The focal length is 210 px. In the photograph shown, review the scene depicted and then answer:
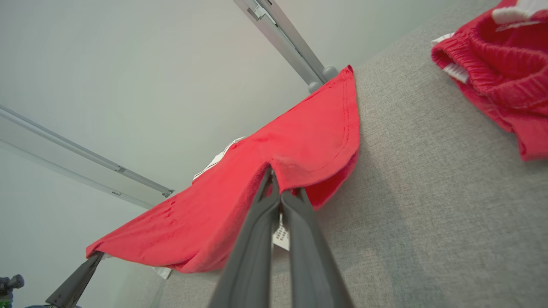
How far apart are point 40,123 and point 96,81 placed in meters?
0.431

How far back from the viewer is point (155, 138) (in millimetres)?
862

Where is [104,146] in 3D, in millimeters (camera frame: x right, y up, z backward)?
(-747, 31, -918)

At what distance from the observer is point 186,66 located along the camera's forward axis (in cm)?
62.2

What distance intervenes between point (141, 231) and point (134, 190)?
35.06 inches

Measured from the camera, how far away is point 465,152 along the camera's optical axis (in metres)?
0.136

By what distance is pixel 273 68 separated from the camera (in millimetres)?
611

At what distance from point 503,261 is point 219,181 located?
0.318 metres

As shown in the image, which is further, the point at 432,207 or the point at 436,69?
the point at 436,69

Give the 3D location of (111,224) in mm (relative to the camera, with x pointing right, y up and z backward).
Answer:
(-707, -313, -906)

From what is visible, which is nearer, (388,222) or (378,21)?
(388,222)

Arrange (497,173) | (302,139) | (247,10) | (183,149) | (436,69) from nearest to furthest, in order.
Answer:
(497,173) → (436,69) → (302,139) → (247,10) → (183,149)

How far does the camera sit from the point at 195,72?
24.99 inches

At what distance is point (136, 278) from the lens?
1.331 feet

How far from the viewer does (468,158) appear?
133mm

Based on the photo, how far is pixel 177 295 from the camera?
27.4 centimetres

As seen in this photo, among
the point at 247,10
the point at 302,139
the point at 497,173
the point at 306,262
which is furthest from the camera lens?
the point at 247,10

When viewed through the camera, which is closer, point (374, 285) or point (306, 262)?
point (306, 262)

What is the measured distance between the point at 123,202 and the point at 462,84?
1212 millimetres

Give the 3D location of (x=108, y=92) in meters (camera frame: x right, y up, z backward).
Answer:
(-0.562, 0.210, -0.706)

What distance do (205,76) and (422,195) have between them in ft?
2.120

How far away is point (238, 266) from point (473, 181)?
15.1 centimetres

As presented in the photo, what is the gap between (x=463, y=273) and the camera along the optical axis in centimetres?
10.8
